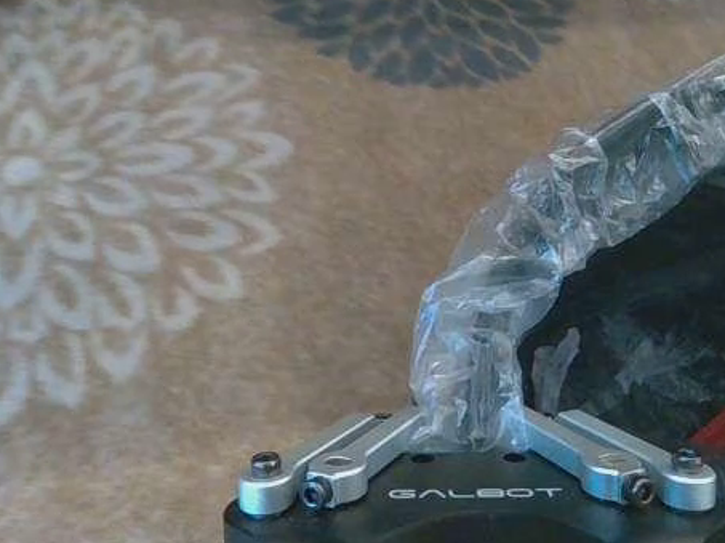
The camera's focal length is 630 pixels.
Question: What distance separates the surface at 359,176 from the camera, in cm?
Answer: Estimated at 59.4 cm.

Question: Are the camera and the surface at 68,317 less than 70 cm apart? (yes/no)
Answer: yes

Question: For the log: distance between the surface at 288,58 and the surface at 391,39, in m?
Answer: Roughly 0.115 m in a straight line.

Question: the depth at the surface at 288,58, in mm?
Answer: Somewhere near 660 mm.

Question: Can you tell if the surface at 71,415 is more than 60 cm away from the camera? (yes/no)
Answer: no

